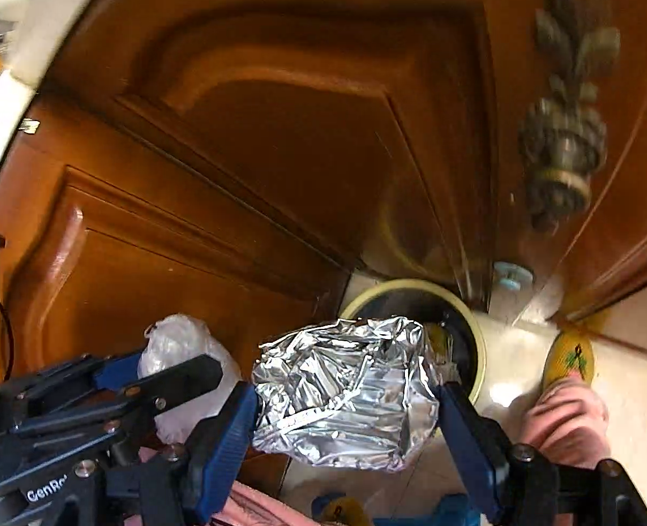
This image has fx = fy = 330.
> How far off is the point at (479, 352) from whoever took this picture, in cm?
Looks like 38.6 centimeters.
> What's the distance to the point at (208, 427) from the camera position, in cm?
Approximately 8.3 centimeters.
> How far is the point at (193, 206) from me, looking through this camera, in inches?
Somewhere near 13.9 inches.
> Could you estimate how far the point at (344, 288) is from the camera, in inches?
Around 29.0 inches.
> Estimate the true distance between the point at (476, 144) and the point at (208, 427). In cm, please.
Approximately 15.2 centimeters.
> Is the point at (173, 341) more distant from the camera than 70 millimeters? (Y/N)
Y
